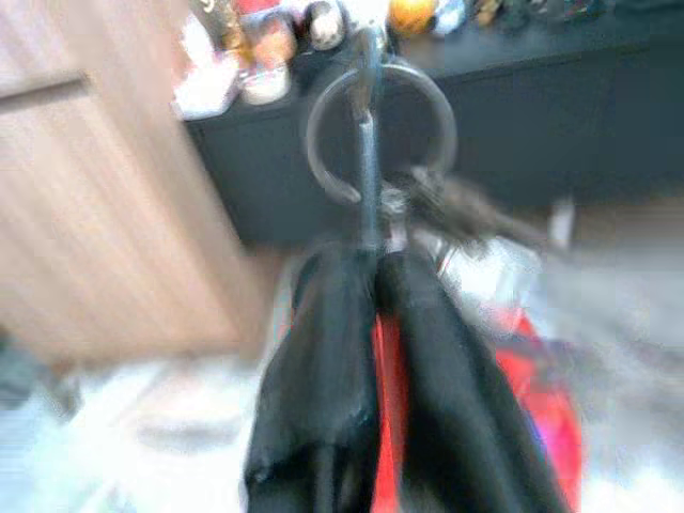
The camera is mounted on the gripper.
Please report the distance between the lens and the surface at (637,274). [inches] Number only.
38.3
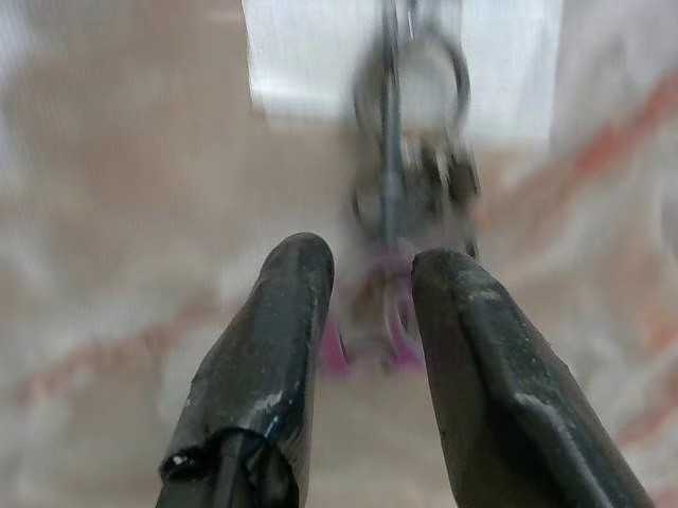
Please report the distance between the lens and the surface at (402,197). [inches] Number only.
5.2
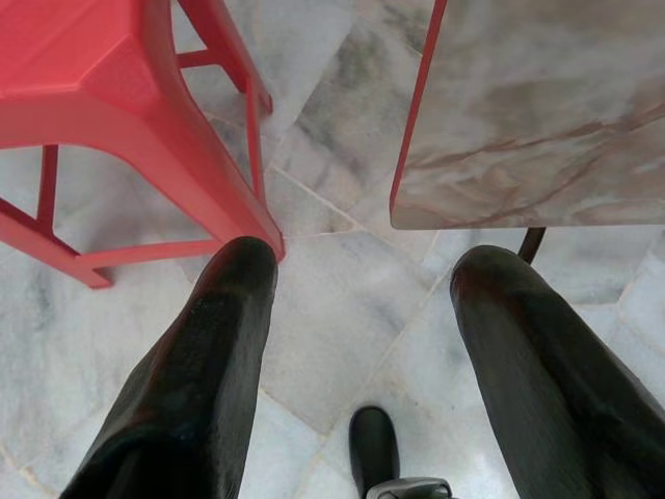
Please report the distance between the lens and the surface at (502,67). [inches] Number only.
8.8
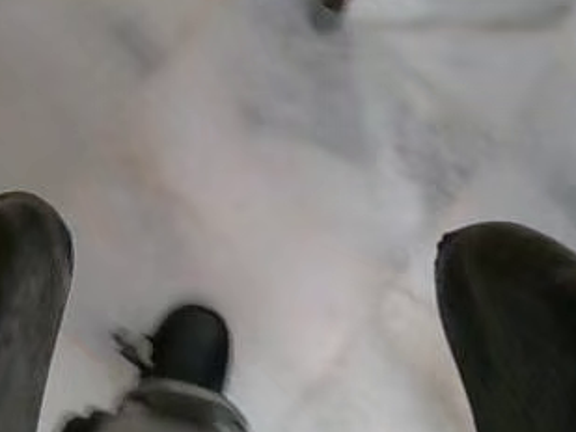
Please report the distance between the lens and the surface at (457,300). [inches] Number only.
3.9
